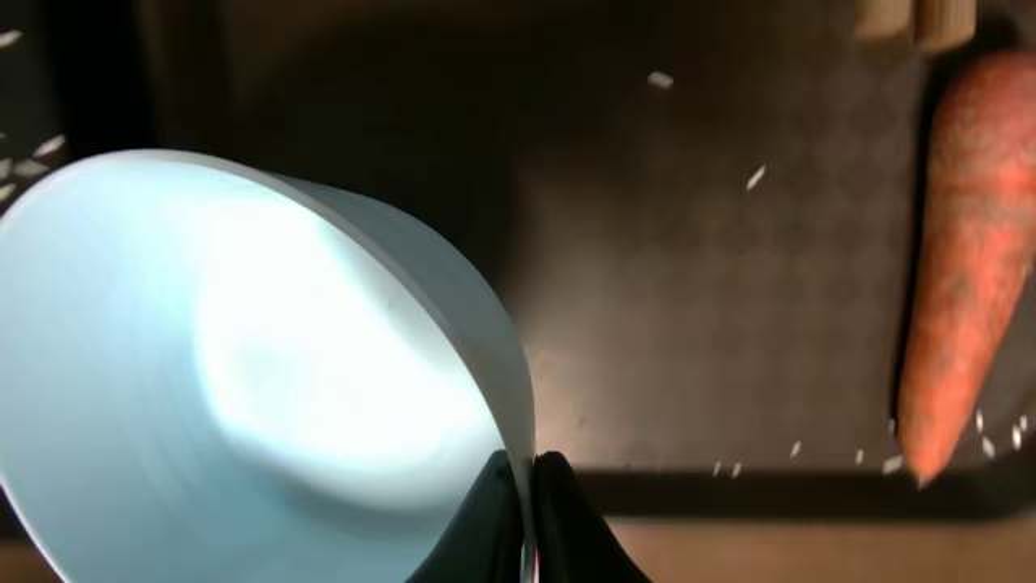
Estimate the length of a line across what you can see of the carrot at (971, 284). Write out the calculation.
True span ~ 12.2 cm
Opposite edges: (949, 459), (1002, 54)
Apparent span = sqrt((1002 - 949)**2 + (459 - 54)**2) = 408 px
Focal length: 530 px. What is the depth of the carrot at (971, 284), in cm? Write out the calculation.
Distance from the camera = focal length * true span / apparent span = 530 * 12.2 / 408 = 15.8 cm
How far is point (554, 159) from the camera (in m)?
0.157
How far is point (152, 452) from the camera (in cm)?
12.2
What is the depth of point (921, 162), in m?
0.157
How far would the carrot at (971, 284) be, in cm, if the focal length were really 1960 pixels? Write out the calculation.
Distance from the camera = focal length * true span / apparent span = 1960 * 12.2 / 408 = 58.6 cm
